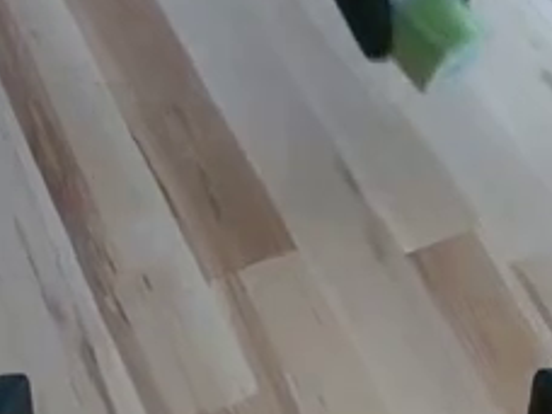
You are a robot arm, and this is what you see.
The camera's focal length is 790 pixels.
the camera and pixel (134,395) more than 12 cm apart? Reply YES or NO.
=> YES
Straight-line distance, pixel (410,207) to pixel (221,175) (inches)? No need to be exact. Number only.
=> 3
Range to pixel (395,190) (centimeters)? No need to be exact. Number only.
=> 37
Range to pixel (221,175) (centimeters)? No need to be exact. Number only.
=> 35
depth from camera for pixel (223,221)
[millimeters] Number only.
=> 335
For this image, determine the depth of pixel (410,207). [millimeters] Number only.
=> 364
